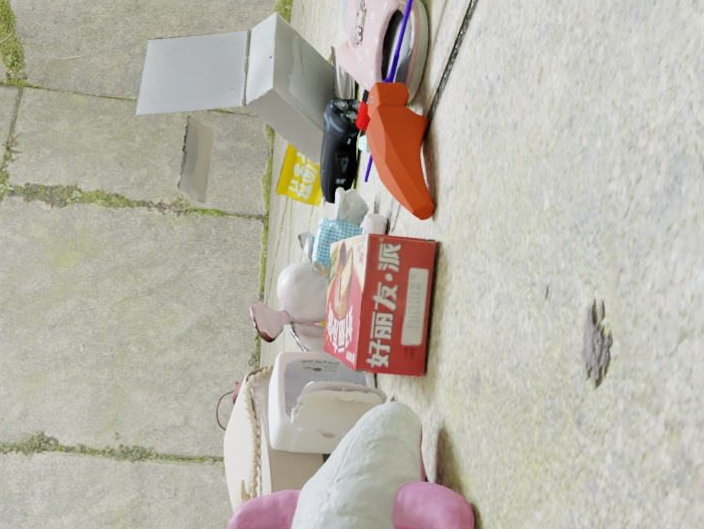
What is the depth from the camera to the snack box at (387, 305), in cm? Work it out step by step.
Opposite edges: (385, 234), (372, 373)
True span across the view: about 12.8 cm
Span in the image = sqrt((385 - 372)^2 + (373 - 234)^2) = 140 px
Focal length: about 920 px
Distance from the camera = focal length * true span / span in the image = 920 * 12.8 / 140 = 84.1 cm
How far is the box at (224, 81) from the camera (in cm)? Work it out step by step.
Opposite edges: (147, 46), (333, 97)
True span across the view: about 28.6 cm
Span in the image = sqrt((333 - 147)^2 + (97 - 46)^2) = 193 px
Distance from the camera = focal length * true span / span in the image = 920 * 28.6 / 193 = 136.3 cm
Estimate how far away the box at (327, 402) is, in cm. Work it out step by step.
Opposite edges: (267, 399), (386, 399)
True span across the view: about 11.9 cm
Span in the image = 386 - 267 = 119 px
Distance from the camera = focal length * true span / span in the image = 920 * 11.9 / 119 = 92.0 cm
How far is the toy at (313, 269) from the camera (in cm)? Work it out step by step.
Opposite edges: (354, 190), (301, 350)
True span across the view: about 19.4 cm
Span in the image = sqrt((354 - 301)^2 + (350 - 190)^2) = 169 px
Distance from the camera = focal length * true span / span in the image = 920 * 19.4 / 169 = 105.6 cm
